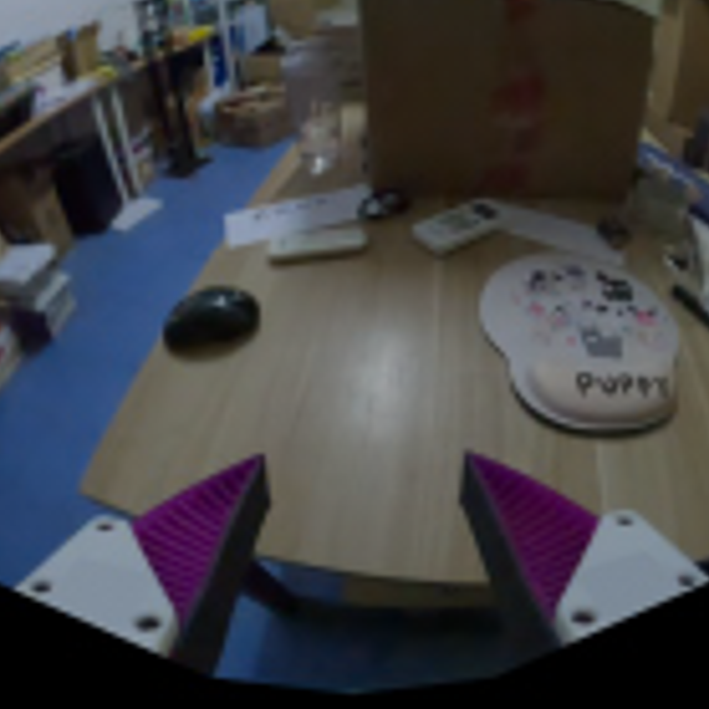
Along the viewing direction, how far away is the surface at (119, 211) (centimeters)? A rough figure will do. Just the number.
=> 214
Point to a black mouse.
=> (211, 318)
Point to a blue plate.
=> No blue plate in view.
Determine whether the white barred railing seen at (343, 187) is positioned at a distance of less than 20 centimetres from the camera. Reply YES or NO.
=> Not visible.
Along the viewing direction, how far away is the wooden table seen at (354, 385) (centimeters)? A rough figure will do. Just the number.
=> 40
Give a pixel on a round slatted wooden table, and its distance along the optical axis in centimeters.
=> Not in frame.
